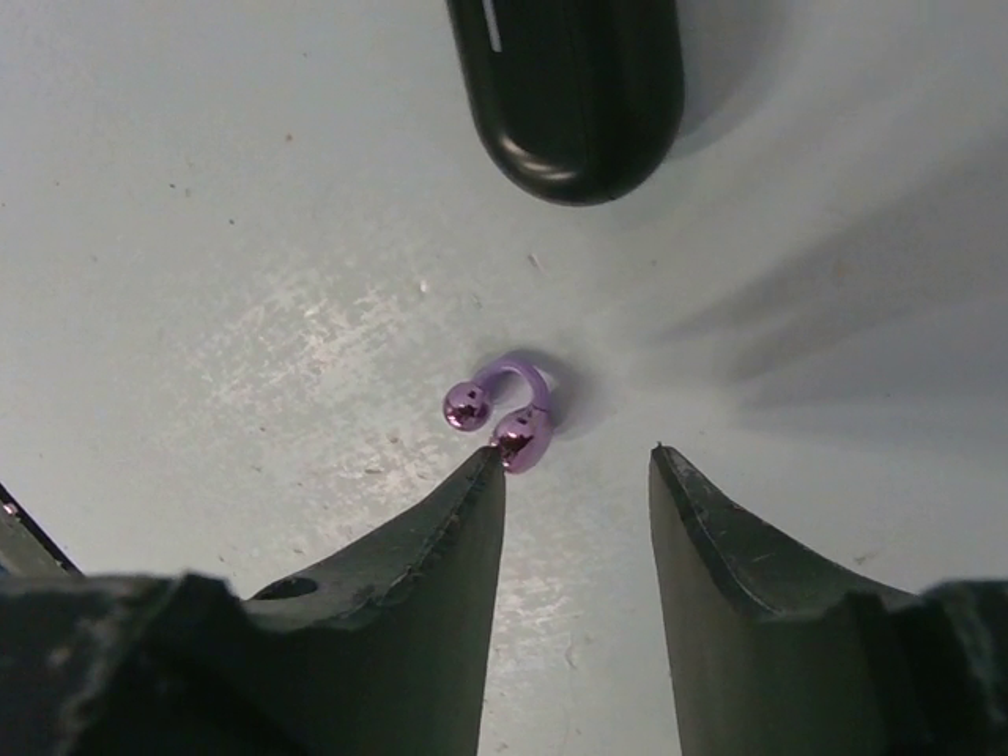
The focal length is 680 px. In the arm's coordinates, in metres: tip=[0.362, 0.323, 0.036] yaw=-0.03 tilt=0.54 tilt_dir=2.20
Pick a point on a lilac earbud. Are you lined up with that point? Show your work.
Lilac earbud: pixel (525, 429)
Where the gripper would land: (606, 412)
Error right in the picture ~ -0.018 m
Error up in the picture ~ -0.003 m
Picture right, in the arm's axes = (cos(yaw), sin(yaw)) = (cos(-0.03), sin(-0.03)) = (1.000, -0.030)
Picture up, in the arm's axes = (-sin(yaw), cos(yaw)) = (0.030, 1.000)
Move = error right * picture right + error up * picture up = -0.018 * (1.000, -0.030) + (-0.003) * (0.030, 1.000) = (-0.018, -0.002) m
Target = tip + move = (0.362, 0.323) + (-0.018, -0.002) = (0.344, 0.321) m
Length of the move = sqrt((-0.018)**2 + (-0.002)**2) = 0.018 m
Lined up (within 0.02 m)? 0.018 < 0.02, so yes
